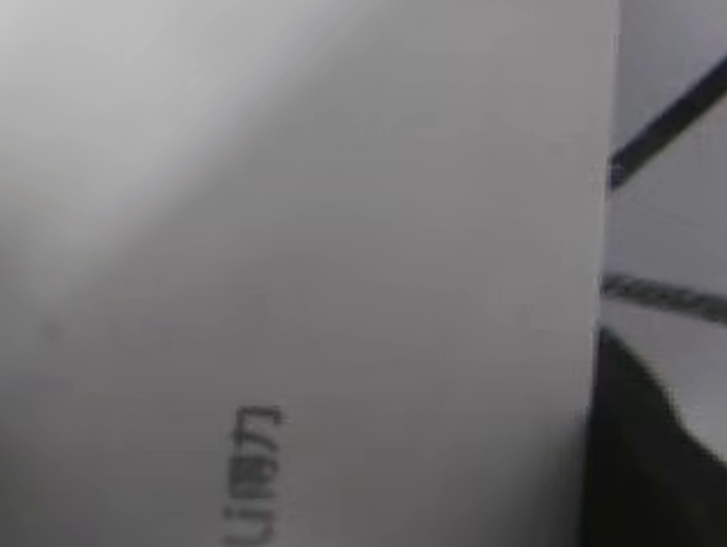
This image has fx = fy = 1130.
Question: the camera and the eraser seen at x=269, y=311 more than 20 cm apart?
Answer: No

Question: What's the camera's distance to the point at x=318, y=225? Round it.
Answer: 10 cm

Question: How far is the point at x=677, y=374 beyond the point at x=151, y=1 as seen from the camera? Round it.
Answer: 6 cm

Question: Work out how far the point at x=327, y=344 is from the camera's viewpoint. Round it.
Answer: 10 cm

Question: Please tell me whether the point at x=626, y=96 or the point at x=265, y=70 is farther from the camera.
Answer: The point at x=626, y=96

